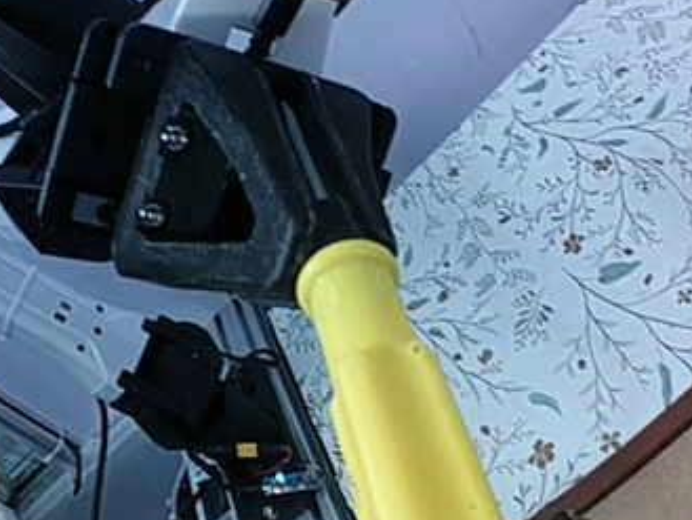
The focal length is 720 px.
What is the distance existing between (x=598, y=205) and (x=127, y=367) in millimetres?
371

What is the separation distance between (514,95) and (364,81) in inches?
6.23

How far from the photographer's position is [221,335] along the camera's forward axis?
2.522 feet

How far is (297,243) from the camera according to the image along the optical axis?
130 millimetres

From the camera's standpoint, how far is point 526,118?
640 mm

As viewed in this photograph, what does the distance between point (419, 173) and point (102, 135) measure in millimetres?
534

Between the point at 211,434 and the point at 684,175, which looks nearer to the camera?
the point at 684,175

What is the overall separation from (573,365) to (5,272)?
39.7cm

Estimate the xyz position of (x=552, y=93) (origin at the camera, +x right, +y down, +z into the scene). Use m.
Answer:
(0.193, -0.151, 0.635)

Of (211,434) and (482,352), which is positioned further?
(211,434)

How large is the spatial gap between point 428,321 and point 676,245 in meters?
0.21

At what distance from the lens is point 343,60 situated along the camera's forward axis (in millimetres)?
712

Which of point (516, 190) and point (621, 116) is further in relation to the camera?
point (516, 190)

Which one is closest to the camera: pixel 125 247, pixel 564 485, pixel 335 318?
pixel 335 318

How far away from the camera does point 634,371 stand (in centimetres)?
41.9

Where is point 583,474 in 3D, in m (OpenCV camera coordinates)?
(0.143, 0.128, 0.402)

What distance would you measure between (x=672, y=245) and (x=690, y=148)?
86 millimetres

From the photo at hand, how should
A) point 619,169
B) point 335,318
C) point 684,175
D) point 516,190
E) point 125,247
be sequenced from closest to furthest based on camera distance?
point 335,318 < point 125,247 < point 684,175 < point 619,169 < point 516,190

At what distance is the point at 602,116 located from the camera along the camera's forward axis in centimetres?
57.1

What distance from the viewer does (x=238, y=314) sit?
77.5cm

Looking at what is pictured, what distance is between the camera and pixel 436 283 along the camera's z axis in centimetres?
59.4

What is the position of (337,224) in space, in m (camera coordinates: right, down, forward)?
(-0.002, -0.007, 0.135)

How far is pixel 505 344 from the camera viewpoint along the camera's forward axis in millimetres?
505
